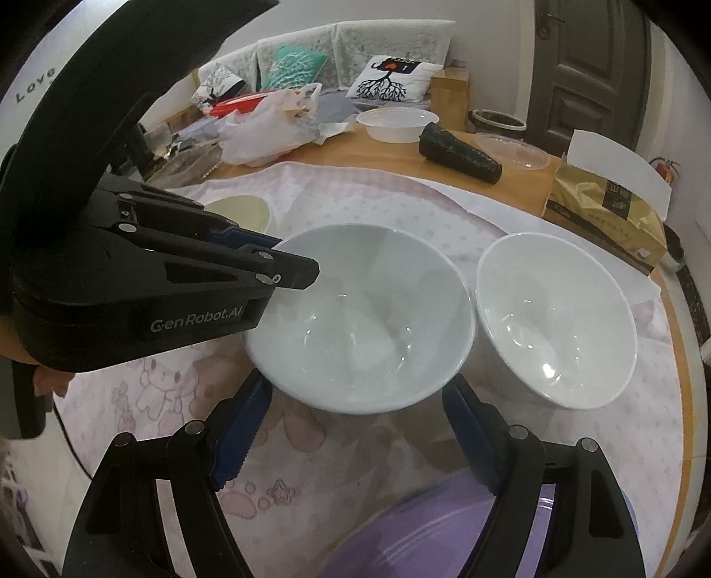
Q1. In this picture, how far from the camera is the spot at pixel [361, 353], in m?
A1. It's roughly 0.154 metres from the lens.

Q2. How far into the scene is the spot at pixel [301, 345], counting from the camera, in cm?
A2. About 14.5 centimetres.

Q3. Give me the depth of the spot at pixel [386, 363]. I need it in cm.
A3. That's 14.8 centimetres.

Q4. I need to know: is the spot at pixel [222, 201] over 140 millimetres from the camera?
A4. Yes

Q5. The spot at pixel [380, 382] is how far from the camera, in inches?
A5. Maybe 5.5 inches.

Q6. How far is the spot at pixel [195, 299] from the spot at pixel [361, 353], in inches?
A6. Around 4.2 inches, point to point.

